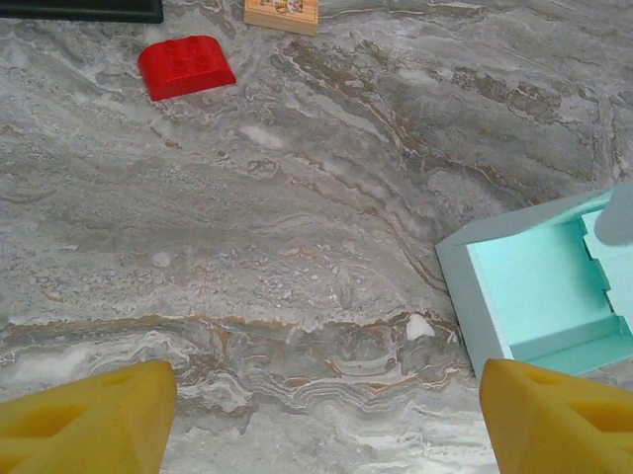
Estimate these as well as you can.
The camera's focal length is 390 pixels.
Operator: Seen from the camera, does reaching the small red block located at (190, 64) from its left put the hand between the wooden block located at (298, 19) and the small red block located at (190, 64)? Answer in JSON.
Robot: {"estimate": "no"}
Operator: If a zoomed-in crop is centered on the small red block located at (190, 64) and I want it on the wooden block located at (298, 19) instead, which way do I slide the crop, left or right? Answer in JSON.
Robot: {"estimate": "right"}
